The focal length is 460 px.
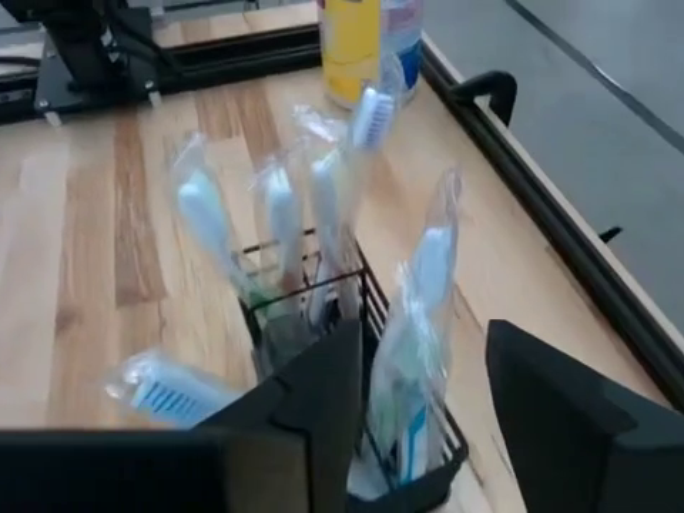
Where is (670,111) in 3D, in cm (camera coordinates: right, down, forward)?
(144.4, -63.8, 190.7)

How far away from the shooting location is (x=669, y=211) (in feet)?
5.12

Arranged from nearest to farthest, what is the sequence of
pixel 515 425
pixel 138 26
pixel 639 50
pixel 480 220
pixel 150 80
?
pixel 515 425, pixel 480 220, pixel 150 80, pixel 138 26, pixel 639 50

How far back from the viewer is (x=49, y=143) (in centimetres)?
51.1

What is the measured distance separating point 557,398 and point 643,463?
0.062 feet

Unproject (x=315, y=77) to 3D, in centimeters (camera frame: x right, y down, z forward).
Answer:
(-3.1, -21.8, 56.9)

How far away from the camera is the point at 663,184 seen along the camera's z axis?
5.398ft

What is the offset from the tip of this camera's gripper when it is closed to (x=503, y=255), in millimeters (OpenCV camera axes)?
(119, -20, 278)

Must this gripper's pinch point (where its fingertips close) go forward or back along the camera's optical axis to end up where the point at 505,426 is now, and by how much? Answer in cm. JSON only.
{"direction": "back", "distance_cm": 1.7}

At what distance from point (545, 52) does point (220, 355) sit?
8.129ft

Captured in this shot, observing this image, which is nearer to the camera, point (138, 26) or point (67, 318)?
point (67, 318)

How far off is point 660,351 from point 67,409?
411 millimetres

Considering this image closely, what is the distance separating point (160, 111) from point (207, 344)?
0.31 meters

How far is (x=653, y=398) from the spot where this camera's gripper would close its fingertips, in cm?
28.8

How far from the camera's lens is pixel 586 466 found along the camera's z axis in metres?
0.06

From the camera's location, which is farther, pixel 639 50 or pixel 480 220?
pixel 639 50

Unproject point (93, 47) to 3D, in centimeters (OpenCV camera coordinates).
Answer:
(-25.5, -21.5, 49.7)

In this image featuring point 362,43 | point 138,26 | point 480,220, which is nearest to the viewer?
point 480,220

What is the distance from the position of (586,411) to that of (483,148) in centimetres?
44.6

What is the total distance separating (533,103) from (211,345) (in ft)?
6.69

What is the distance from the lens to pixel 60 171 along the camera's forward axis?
0.48 m

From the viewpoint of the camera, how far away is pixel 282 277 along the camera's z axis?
234mm

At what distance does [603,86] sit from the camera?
2.05 meters

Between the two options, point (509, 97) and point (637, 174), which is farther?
point (637, 174)

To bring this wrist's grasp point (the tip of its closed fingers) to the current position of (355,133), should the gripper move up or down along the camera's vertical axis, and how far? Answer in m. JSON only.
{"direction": "up", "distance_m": 0.079}

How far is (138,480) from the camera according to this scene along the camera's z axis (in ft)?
0.12

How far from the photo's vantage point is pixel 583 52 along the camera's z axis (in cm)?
224.0
